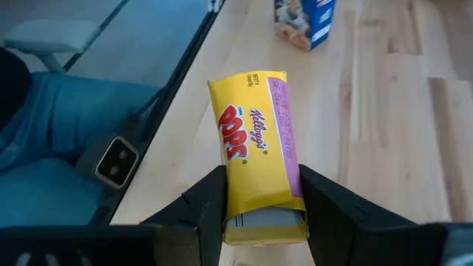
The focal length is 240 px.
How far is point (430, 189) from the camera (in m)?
0.231
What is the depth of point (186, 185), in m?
0.262
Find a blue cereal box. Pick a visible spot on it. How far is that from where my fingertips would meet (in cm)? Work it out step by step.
Where the fingertips would meet: at (265, 174), depth ≈ 10.9 cm
Blue cereal box: at (303, 15), depth ≈ 31.2 cm
Forward = object depth − fingertip depth = 31.2 − 10.9 = 20.3 cm
Right of the fingertips ≈ 6.9 cm
Down from the fingertips ≈ -17.2 cm
Distance = √(forward² + right² + down²) = √(20.3² + 6.9² + (-17.2)²) = 27.5 cm
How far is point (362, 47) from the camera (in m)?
0.344
